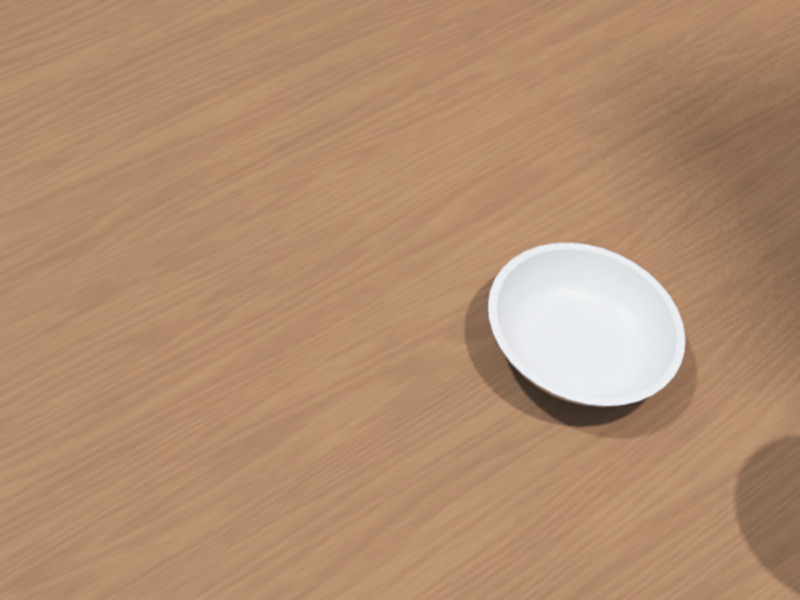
What is the Euclidean distance between pixel (677, 480) and pixel (553, 305)? Measure in meters. No need to be exact. Digits only.
0.09

Please tell me the depth of pixel (719, 561) as seen from the camera. Measure in meters. No need to be exact. Digits only.
0.59

From the bowl at (586, 324), how far is pixel (719, 561)? Measure in meters. No need to be exact. Digits only.
0.11

The bowl at (586, 324): less than 0.35 meters from camera?
no

How far off is pixel (521, 10) from whoever took this picture? Measure in meters. No need to be exact. Digits only.
0.76

depth from camera for pixel (677, 480)
Measure in meters. No need to be exact. Digits only.
0.61

What's the camera depth reading for pixel (378, 277)? Measure in meters. No need to be exact. Digits only.
0.64

